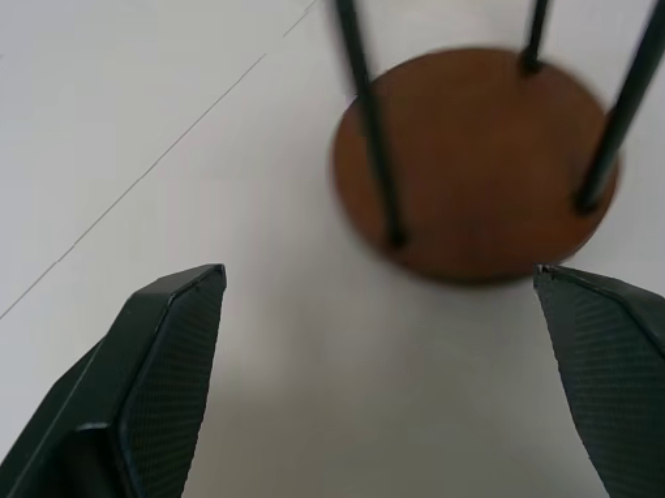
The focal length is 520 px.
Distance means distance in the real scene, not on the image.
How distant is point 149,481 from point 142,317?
22 mm

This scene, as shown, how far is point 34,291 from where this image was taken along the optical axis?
233 millimetres

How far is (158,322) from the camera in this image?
7.1 cm

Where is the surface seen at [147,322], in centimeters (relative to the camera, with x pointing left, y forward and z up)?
(2.6, 7.1, -1.0)

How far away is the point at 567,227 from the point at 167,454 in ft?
0.490

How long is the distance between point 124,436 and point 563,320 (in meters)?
0.074

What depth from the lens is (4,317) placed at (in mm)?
231

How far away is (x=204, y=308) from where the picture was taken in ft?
0.293

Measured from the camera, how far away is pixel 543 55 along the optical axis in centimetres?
20.7

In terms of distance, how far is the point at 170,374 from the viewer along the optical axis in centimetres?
7.2

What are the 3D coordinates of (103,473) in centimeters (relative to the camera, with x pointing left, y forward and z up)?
(2.7, 6.0, -2.7)

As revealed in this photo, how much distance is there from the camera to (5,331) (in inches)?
8.93

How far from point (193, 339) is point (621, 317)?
65mm

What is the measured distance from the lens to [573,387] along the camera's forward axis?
0.090m

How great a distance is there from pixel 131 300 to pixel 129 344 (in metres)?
0.011

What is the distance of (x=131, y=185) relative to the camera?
0.812ft

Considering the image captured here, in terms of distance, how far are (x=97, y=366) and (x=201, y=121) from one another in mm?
208

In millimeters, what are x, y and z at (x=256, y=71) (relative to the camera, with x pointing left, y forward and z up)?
(39, 260, 91)
